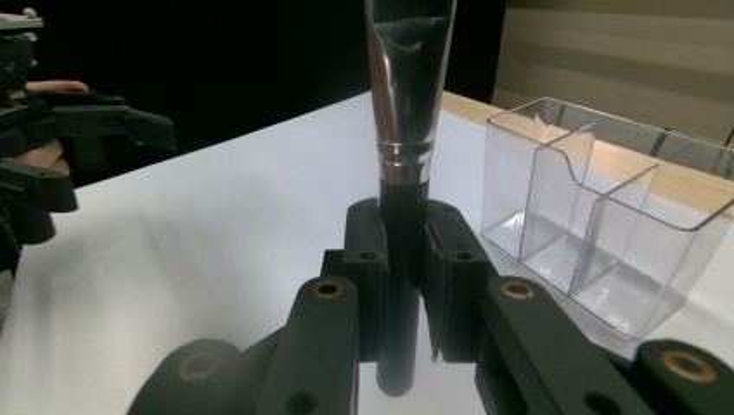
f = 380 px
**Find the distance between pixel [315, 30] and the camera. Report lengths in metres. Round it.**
Approximately 0.84 m.

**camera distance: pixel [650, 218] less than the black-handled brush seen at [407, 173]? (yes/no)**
No.

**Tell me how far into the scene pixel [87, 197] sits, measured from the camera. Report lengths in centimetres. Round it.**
Approximately 44 cm.

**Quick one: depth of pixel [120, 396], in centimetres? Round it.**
Approximately 23 cm.

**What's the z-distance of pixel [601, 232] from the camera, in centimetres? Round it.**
Approximately 20 cm.

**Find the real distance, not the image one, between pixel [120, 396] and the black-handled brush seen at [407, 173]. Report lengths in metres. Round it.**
Approximately 0.25 m.

